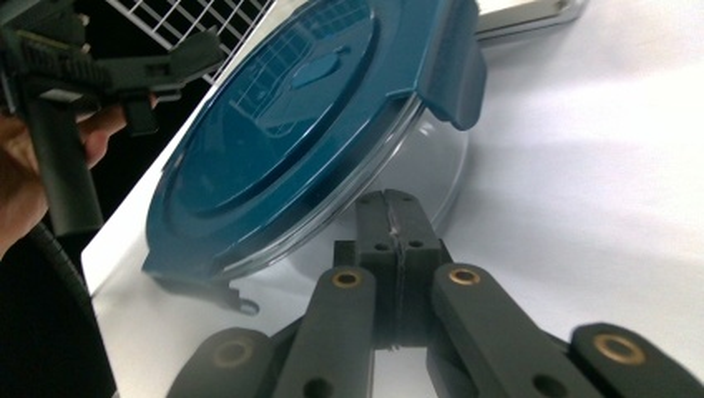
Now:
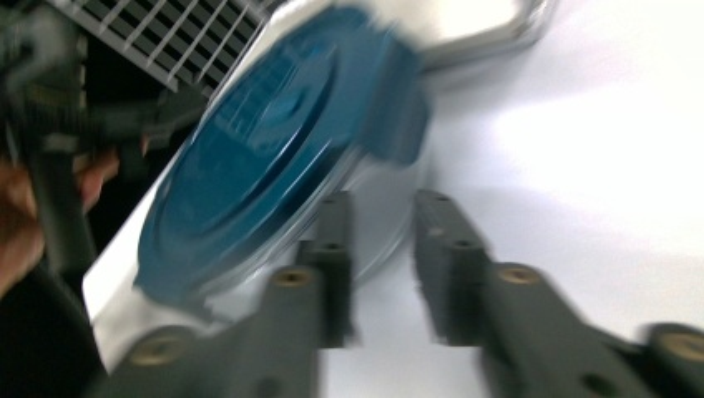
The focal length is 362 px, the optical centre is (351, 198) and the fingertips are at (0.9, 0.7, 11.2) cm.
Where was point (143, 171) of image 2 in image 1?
[152, 124]
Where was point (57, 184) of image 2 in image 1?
[59, 141]
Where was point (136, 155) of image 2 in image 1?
[145, 107]
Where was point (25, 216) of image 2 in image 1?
[27, 171]
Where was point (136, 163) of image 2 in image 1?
[145, 115]
